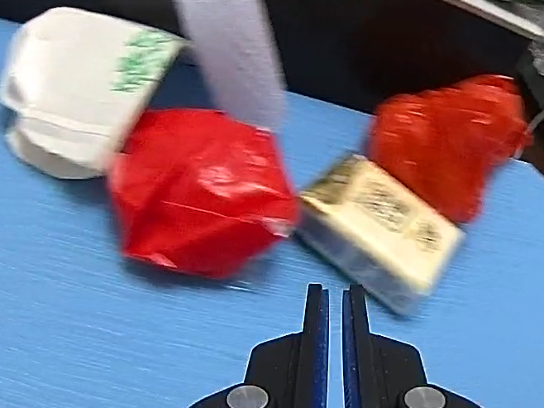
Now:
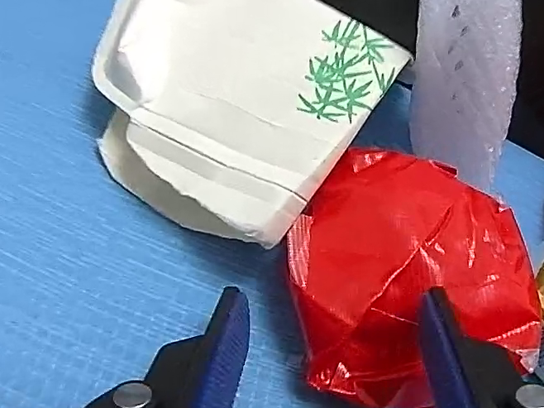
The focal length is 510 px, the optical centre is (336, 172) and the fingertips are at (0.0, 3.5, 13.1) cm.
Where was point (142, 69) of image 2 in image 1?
[27, 85]
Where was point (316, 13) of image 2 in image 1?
[124, 31]
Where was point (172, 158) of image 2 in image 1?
[44, 132]
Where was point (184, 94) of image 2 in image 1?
[50, 95]
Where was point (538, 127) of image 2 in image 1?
[358, 88]
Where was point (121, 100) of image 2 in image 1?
[15, 105]
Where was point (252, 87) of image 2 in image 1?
[86, 82]
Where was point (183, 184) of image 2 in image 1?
[50, 146]
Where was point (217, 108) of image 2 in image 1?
[68, 99]
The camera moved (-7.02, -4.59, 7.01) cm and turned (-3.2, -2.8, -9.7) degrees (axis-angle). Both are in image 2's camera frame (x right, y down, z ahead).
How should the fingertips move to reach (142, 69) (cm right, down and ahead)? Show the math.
Same point in image 1: (27, 85)
Lens distortion: too large to triangulate
Estimated depth ≈ 14.0 cm
Right of the camera ≈ -5.7 cm
Down from the camera ≈ -3.0 cm
From the fingertips = (right, down, depth) - fingertips = (-5.7, -3.0, 14.0) - (0.0, 3.5, 13.1) = (-5.7, -6.5, 0.9) cm
Between the fingers? no
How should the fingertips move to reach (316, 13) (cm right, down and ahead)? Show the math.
Same point in image 1: (124, 31)
Lens distortion: too large to triangulate
Estimated depth ≈ 15.1 cm
Right of the camera ≈ -0.6 cm
Down from the camera ≈ -4.9 cm
From the fingertips = (right, down, depth) - fingertips = (-0.6, -4.9, 15.1) - (0.0, 3.5, 13.1) = (-0.6, -8.4, 2.0) cm
Between the fingers? no
